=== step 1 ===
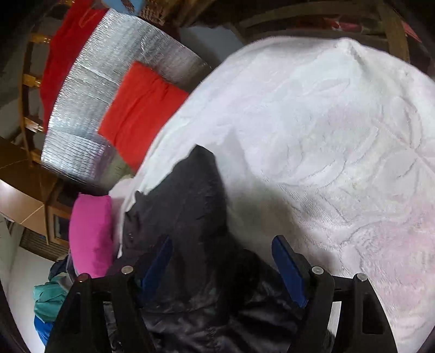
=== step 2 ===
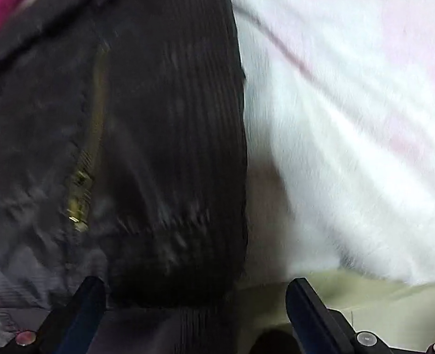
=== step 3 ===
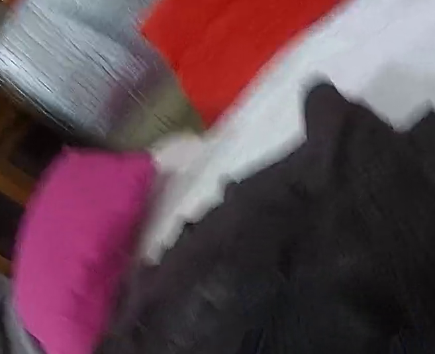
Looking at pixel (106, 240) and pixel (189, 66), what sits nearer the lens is pixel (106, 240).
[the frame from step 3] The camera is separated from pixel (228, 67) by 30 inches.
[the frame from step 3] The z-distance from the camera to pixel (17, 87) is 42 inches.
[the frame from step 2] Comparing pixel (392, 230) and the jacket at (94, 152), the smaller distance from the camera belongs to pixel (392, 230).
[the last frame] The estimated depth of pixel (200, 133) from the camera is 33 inches.
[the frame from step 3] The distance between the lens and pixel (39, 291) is 25 inches.
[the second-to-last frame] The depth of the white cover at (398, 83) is 5 inches.
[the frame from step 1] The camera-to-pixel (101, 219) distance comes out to 17 inches.
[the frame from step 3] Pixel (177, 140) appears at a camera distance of 31 inches.
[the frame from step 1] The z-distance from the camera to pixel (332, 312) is 3 inches.
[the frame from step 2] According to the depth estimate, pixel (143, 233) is 5 inches from the camera.
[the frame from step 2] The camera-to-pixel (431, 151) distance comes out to 5 inches.
